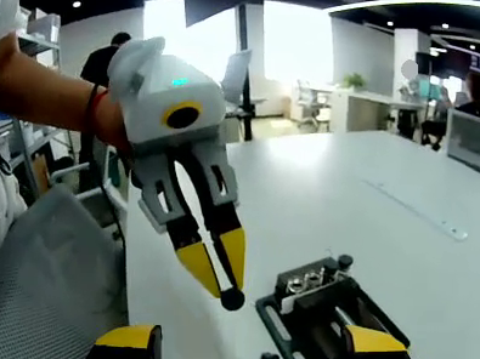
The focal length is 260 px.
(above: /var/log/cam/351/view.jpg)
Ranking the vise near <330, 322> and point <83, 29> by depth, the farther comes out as point <83, 29>.
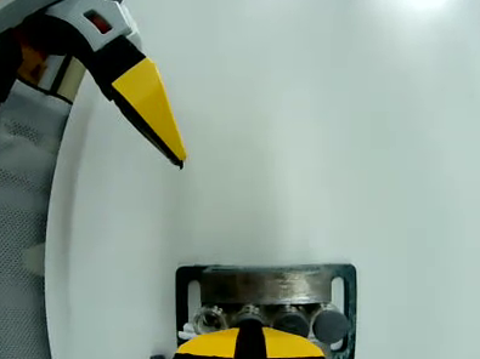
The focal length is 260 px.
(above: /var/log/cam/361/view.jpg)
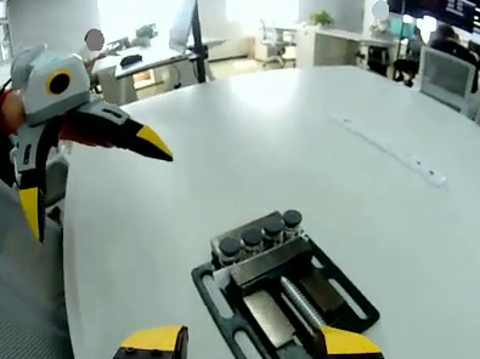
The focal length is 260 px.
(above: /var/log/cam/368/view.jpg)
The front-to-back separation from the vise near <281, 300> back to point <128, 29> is 11 ft.
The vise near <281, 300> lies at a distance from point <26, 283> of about 1 ft.
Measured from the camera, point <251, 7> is 13 ft away.
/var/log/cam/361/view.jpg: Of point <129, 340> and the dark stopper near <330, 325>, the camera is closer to the dark stopper near <330, 325>.
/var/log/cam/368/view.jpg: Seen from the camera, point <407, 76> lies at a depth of 10 ft.
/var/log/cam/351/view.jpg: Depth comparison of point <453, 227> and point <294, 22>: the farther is point <294, 22>.
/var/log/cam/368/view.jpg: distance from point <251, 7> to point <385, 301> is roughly 16 ft
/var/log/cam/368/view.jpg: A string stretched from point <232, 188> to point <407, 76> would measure 12 ft.
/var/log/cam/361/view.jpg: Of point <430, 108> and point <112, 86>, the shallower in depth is point <112, 86>.
